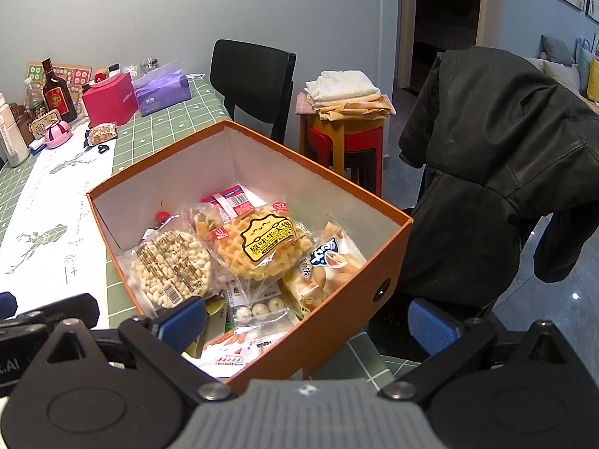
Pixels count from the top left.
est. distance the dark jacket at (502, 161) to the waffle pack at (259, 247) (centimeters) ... 45.6
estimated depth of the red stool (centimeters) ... 104.3
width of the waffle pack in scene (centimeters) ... 8.6
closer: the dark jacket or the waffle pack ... waffle pack
